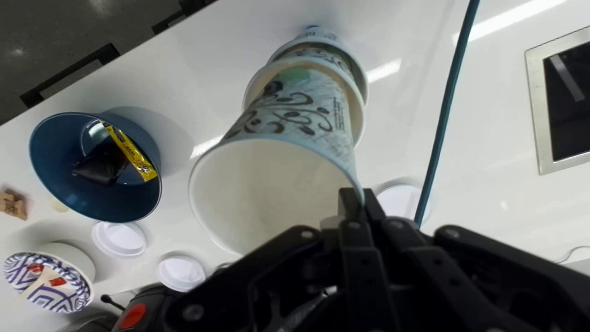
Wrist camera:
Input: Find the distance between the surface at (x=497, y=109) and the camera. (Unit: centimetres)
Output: 44.4
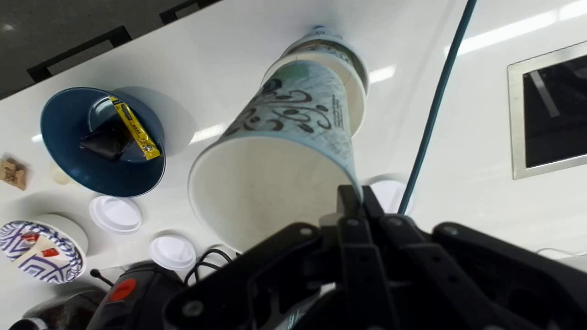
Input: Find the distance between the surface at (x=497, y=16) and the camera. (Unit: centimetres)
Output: 41.9
